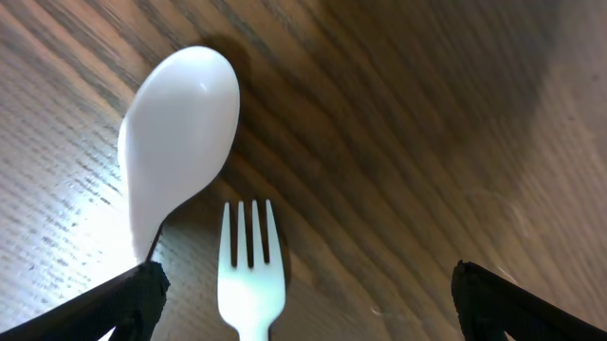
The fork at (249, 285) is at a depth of 12.3 centimetres.
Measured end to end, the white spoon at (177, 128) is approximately 6.8 centimetres.
